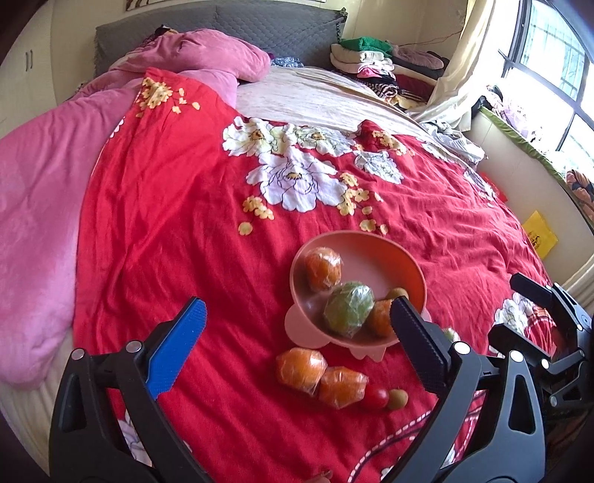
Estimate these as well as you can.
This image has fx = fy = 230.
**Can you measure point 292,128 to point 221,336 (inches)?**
17.7 inches

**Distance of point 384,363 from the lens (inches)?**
7.5 inches

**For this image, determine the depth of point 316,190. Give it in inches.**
13.0 inches

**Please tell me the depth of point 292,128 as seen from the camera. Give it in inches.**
18.8 inches

